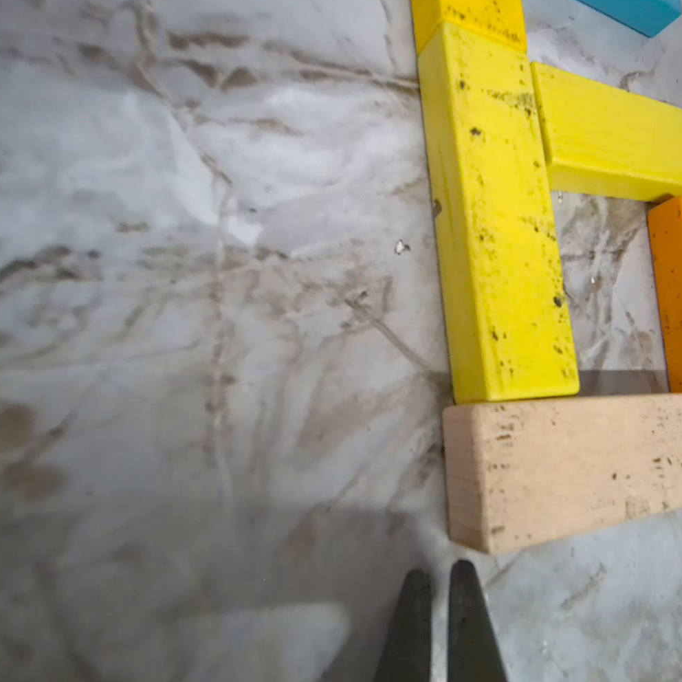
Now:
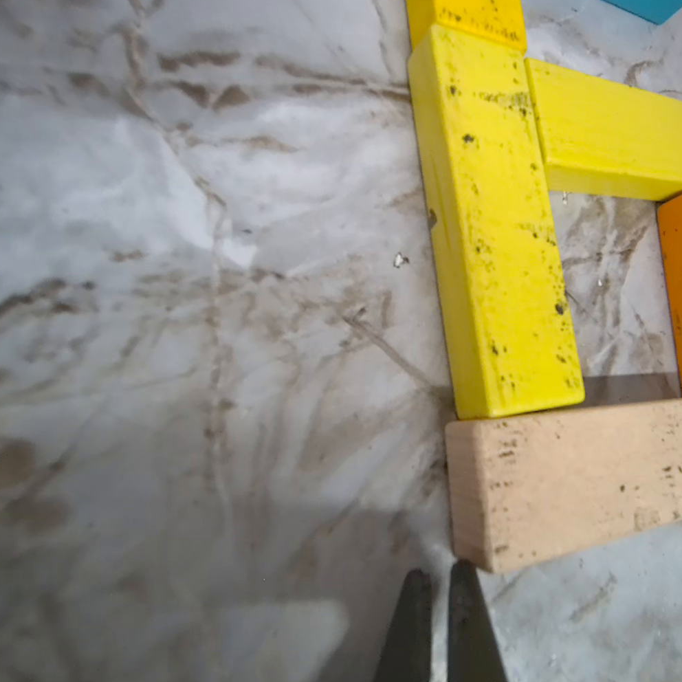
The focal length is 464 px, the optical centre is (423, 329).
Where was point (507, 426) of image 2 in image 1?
[505, 410]
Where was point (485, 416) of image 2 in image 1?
[484, 400]
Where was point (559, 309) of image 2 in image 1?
[558, 302]
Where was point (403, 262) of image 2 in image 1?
[404, 249]
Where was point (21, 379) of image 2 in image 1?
[23, 344]
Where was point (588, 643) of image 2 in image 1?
[579, 632]
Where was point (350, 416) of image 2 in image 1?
[350, 397]
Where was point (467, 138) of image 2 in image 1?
[474, 131]
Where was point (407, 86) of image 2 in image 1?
[414, 79]
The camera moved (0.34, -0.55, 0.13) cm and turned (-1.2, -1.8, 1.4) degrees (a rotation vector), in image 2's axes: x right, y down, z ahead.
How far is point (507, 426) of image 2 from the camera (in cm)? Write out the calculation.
Same point in image 1: (505, 410)
Lens distortion: small
With the camera's turn undone = (505, 410) rotated by (1.2, 1.8, -1.4) degrees = (522, 398)
Parallax in y = 398 - 426 = -28 px
Pixels from centre = 398 - 329 = 69 px
Depth = (focal length * move down - pixels from centre * move ahead) / parallax = (464 * (-0.55) - 69 * 0.13) / (-28) = (-255.2 - 8.97) / (-28) = -264.17 / (-28) = 9.4 cm
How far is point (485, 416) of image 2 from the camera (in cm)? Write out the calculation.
Same point in image 1: (484, 400)
Lens distortion: small
With the camera's turn undone = (484, 400) rotated by (1.2, 1.8, -1.4) degrees = (500, 389)
Parallax in y = 389 - 416 = -27 px
Pixels from centre = 389 - 329 = 60 px
Depth = (focal length * move down - pixels from centre * move ahead) / parallax = (464 * (-0.55) - 60 * 0.13) / (-27) = (-255.2 - 7.8) / (-27) = -263 / (-27) = 9.7 cm
